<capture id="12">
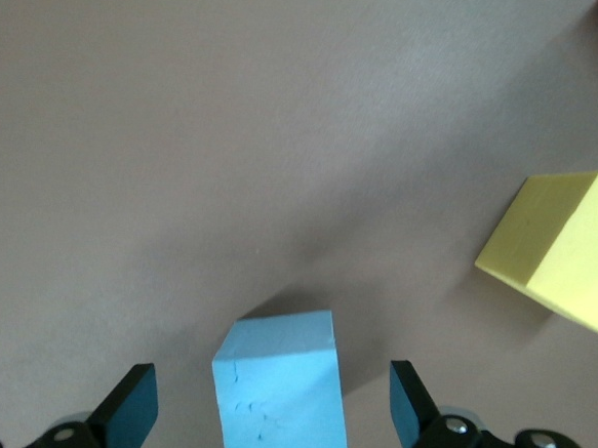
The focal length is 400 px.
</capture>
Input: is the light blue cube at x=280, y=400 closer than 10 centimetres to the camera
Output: No
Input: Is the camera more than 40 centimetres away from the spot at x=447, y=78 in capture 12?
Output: No
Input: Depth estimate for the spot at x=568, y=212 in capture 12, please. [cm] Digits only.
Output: 18.7
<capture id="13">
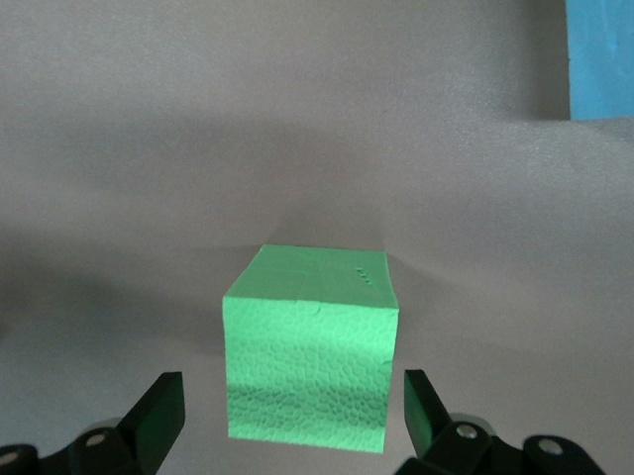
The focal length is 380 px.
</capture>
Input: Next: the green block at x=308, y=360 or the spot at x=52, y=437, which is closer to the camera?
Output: green block at x=308, y=360
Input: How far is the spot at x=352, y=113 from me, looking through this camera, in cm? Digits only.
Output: 16.7
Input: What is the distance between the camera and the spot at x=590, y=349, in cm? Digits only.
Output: 18.8
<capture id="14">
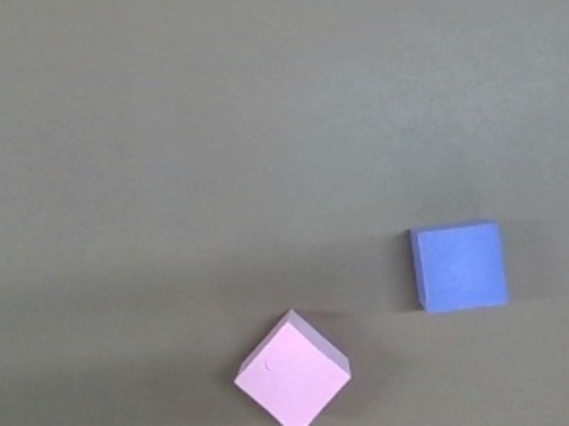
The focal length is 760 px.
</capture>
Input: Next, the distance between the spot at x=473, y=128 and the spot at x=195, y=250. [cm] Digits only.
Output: 24.3
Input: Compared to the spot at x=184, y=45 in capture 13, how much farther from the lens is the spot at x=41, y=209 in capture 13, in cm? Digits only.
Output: 2.6
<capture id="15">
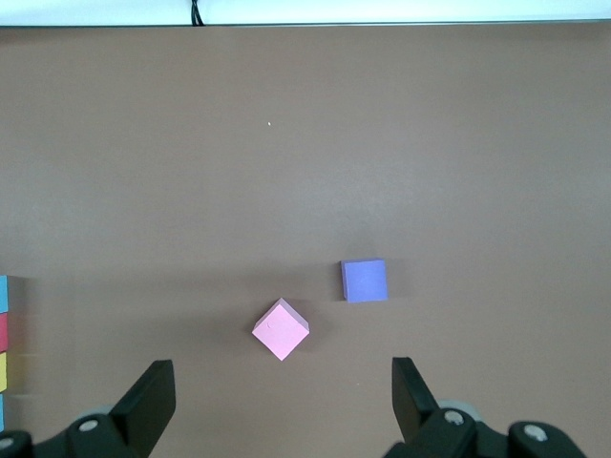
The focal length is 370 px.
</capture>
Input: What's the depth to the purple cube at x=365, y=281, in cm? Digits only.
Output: 54.5
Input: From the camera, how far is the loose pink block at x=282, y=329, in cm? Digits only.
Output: 54.6
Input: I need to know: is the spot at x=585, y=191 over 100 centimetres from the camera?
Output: No
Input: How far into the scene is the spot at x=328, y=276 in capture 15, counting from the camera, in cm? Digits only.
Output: 60.6
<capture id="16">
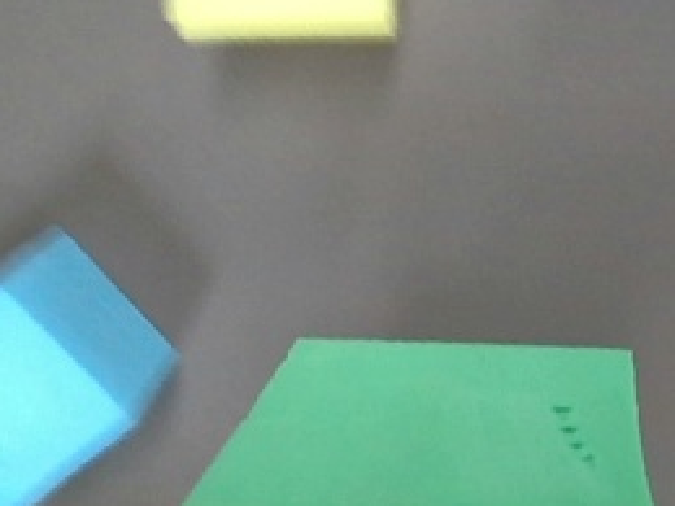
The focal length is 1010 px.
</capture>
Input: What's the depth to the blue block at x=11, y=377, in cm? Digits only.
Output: 32.8
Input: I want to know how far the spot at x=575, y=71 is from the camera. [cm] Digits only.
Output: 33.7
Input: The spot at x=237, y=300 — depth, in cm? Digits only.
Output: 37.2
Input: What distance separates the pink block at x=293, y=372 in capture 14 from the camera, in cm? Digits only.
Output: 55.5
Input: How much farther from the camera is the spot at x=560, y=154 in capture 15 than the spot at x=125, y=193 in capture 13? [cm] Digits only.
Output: 42.6
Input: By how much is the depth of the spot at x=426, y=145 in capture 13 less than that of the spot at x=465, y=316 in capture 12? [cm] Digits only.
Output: 7.6
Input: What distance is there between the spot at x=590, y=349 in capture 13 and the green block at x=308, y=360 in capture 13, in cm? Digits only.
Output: 15.0
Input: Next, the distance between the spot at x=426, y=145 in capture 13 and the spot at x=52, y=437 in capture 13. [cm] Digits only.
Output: 27.2
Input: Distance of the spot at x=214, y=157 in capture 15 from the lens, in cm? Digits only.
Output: 60.2
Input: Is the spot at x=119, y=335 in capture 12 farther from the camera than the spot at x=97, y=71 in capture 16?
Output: No
